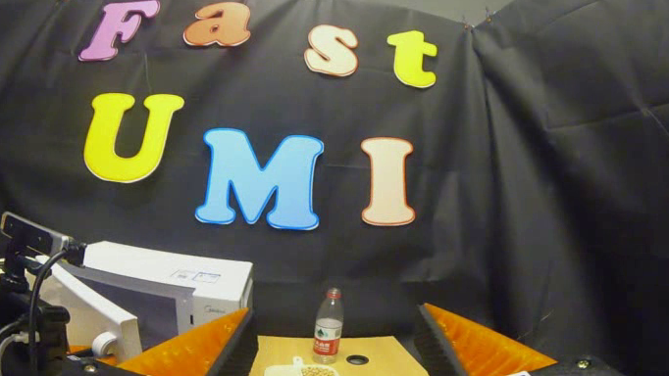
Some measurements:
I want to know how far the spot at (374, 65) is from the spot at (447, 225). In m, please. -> About 0.652 m
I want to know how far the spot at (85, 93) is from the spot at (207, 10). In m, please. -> About 0.536 m
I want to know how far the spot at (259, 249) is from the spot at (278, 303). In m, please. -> About 0.184 m
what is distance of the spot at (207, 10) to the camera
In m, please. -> About 0.881 m
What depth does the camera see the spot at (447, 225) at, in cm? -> About 93.2 cm
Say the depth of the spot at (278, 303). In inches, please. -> About 32.4 in
